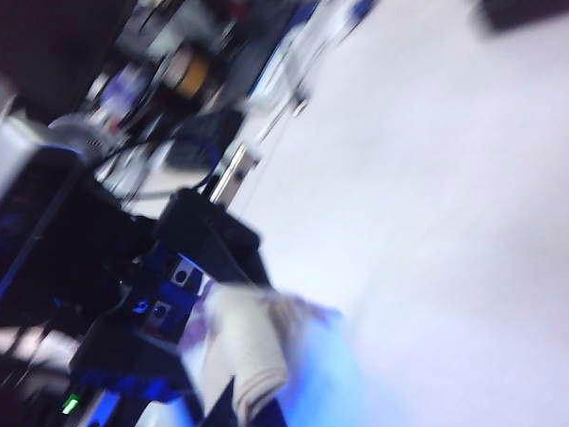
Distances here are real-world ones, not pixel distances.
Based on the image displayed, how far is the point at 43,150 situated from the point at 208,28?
94.3 cm

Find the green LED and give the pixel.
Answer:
(71, 404)

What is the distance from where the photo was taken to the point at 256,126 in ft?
2.42

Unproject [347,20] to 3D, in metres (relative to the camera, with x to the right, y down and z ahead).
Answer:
(0.087, -0.267, 0.596)

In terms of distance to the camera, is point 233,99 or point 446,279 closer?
point 446,279

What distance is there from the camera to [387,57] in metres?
0.49

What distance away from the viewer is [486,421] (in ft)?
0.74

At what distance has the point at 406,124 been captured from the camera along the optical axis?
0.40 metres

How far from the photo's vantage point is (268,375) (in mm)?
92

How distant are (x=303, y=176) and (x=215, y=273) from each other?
344 millimetres

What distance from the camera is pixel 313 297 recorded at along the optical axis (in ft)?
1.29

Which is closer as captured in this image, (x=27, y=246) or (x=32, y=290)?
(x=27, y=246)

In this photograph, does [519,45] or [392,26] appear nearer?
[519,45]

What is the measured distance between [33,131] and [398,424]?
9.93 inches

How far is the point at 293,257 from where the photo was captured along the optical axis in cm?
45.3

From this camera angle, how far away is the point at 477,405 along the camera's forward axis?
233 millimetres

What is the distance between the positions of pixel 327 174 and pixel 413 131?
0.12 m

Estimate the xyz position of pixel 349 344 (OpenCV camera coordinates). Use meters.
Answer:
(0.050, 0.101, 0.330)
